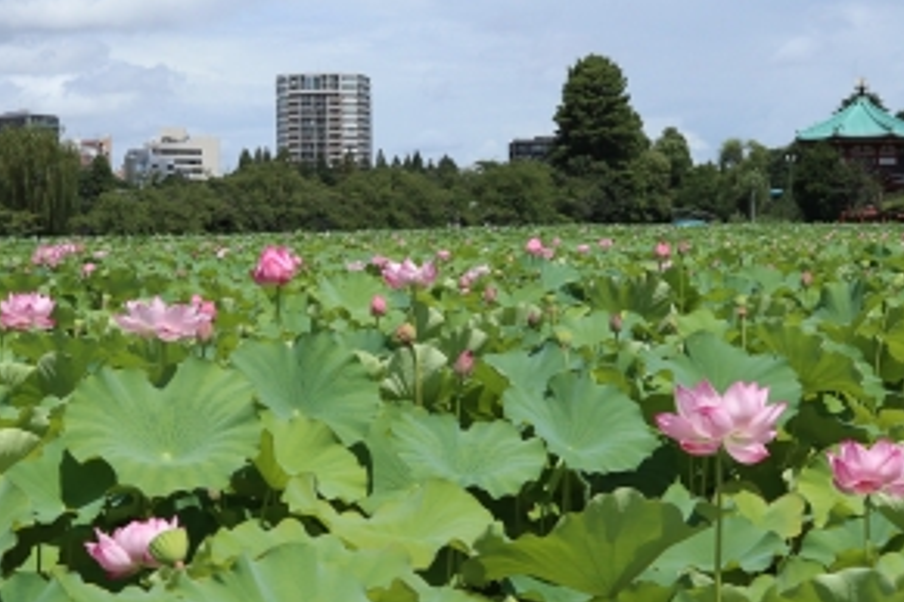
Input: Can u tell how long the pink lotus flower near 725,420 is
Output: approx. 21 cm
